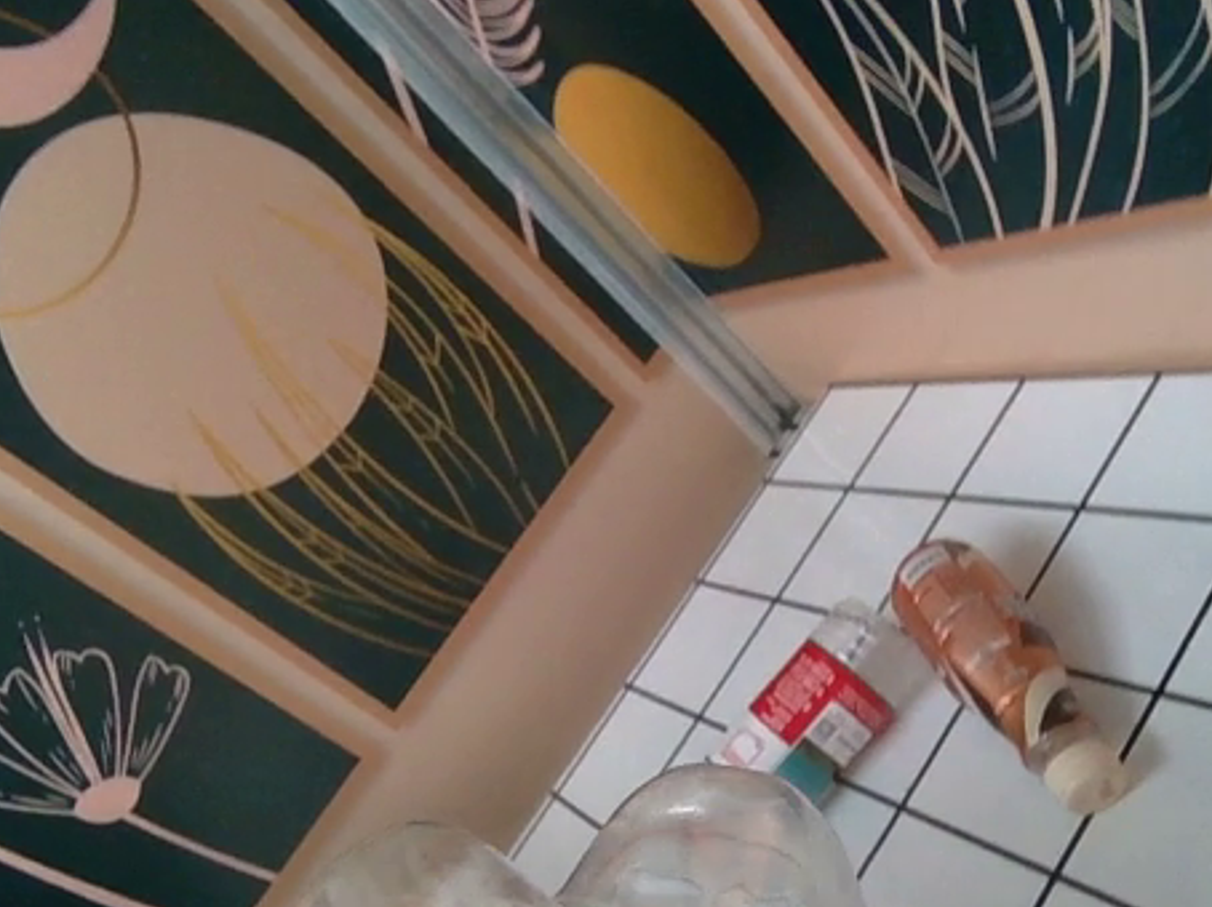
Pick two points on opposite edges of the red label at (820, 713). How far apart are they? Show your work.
Real size: about 5.0 cm
Opposite edges: (794, 744), (856, 673)
Size in pixels = sqrt((856 - 794)^2 + (744 - 673)^2) = 94 px
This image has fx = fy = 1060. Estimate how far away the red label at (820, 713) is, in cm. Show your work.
Distance from the camera = focal length * real size / size in pixels = 1060 * 5.0 / 94 = 56.4 cm
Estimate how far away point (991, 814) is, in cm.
51.8
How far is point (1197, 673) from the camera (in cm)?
48.5
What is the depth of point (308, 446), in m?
0.760
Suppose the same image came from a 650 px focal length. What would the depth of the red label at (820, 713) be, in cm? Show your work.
Distance from the camera = focal length * real size / size in pixels = 650 * 5.0 / 94 = 34.6 cm
